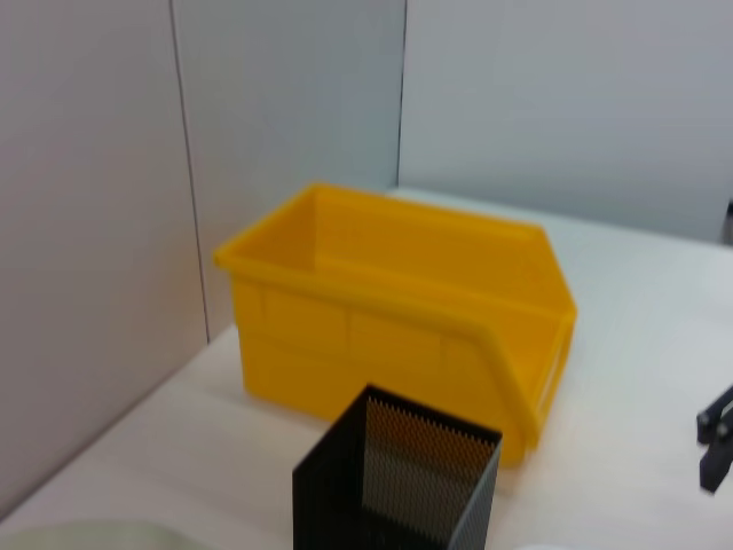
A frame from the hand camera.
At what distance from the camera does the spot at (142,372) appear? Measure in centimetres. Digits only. 51.1
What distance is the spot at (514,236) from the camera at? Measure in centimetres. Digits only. 49.9
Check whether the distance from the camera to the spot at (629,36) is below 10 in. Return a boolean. false
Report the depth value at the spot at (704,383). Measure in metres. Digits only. 0.550
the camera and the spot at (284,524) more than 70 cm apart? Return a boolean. false
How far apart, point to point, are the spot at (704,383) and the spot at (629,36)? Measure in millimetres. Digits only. 424
